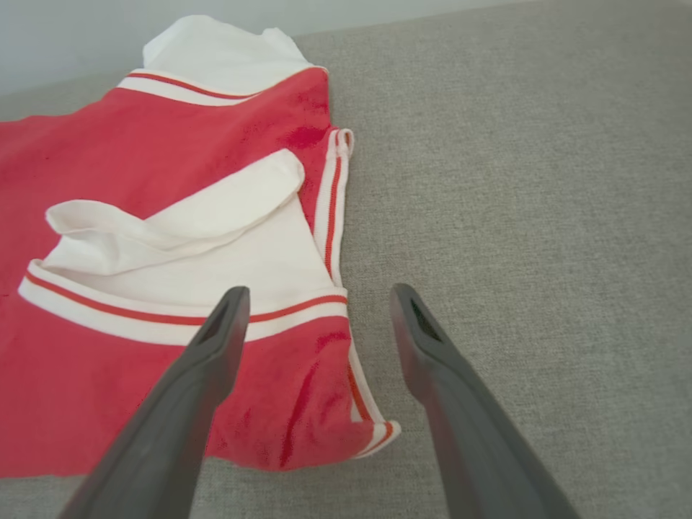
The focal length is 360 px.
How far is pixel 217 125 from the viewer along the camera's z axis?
211 millimetres

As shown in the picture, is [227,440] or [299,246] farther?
[299,246]

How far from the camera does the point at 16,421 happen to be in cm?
14.4

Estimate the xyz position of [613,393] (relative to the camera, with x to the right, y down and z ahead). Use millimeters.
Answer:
(107, 54, 139)

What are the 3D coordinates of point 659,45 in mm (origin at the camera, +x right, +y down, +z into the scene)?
(205, -140, 237)

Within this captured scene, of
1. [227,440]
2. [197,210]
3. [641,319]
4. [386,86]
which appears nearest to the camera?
[227,440]

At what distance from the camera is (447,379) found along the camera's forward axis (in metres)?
0.075

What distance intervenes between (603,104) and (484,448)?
0.230 metres

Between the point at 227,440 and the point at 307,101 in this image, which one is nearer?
the point at 227,440

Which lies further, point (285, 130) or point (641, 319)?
point (285, 130)

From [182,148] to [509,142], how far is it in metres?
0.185

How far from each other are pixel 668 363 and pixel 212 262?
20.6 cm

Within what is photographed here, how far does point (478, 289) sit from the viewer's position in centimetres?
16.0

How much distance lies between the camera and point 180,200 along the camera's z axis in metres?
0.187

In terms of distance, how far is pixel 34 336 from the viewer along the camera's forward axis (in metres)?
0.158

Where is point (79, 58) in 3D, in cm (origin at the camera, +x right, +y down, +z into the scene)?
(-33.0, -25.1, 43.2)

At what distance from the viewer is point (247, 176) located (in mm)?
184

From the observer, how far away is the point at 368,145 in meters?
0.206

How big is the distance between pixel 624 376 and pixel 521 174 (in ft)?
0.345

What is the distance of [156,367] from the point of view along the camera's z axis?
0.482 ft

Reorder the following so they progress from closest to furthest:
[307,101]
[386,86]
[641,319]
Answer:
[641,319], [307,101], [386,86]

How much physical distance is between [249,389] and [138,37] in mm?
472

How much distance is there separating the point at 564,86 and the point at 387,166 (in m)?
0.122
